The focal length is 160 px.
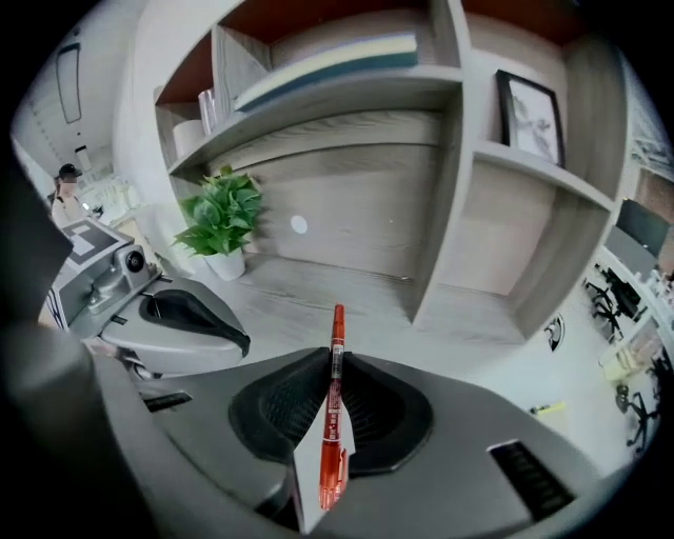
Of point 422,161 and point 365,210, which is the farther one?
point 365,210

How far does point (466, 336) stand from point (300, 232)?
43.1 cm

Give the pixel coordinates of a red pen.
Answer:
(333, 411)

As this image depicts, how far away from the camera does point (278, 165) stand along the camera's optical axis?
0.314 meters

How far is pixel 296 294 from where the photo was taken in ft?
1.140

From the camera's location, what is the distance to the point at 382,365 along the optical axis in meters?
0.083

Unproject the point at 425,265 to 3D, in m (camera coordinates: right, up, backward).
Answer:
(0.141, 0.005, -0.233)

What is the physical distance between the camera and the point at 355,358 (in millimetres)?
97

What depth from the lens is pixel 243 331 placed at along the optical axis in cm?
10.5

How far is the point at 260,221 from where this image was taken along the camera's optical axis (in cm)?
43.8

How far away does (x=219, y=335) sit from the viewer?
0.291ft

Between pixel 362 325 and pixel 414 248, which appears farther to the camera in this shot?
pixel 414 248

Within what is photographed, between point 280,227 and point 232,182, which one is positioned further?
point 280,227

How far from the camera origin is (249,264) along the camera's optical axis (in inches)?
18.20

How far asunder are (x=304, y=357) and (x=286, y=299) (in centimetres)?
26.2

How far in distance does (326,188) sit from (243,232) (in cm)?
21.7

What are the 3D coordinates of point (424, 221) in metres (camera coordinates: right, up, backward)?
(0.165, 0.090, -0.271)

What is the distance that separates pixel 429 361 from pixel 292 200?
1.399 ft
